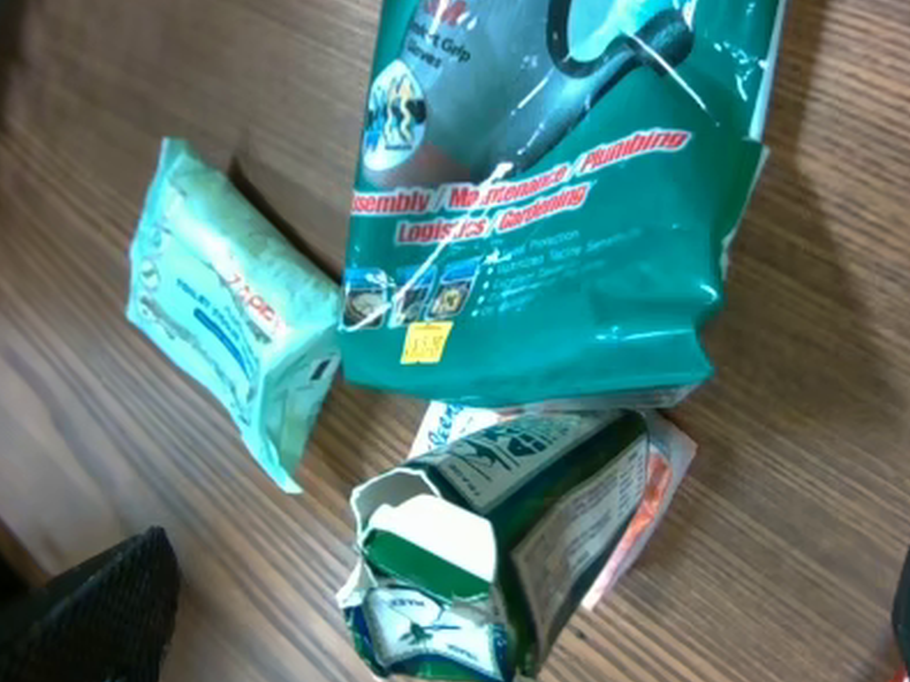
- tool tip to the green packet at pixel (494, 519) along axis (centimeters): 2.3
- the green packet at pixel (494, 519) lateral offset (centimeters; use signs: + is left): 0.7
